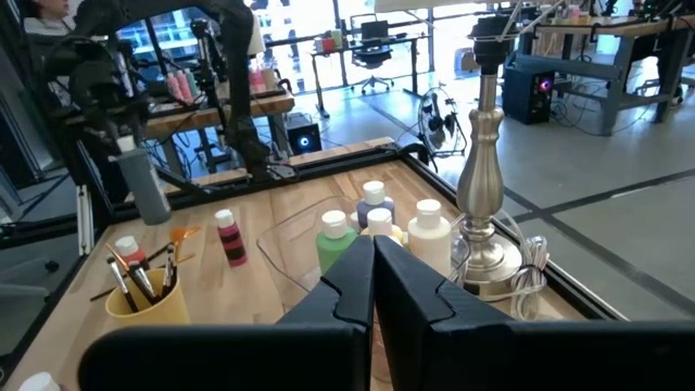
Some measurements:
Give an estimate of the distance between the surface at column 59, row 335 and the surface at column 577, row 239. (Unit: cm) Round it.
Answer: 207 cm.
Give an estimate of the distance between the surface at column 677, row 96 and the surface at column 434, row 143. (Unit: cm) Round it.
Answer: 207 cm.
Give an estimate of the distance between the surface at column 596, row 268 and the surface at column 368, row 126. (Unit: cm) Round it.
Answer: 231 cm.
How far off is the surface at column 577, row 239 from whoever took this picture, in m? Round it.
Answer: 1.81 m.
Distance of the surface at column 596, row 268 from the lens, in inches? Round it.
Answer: 63 in.
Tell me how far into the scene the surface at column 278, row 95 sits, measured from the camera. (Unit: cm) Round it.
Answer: 184 cm.
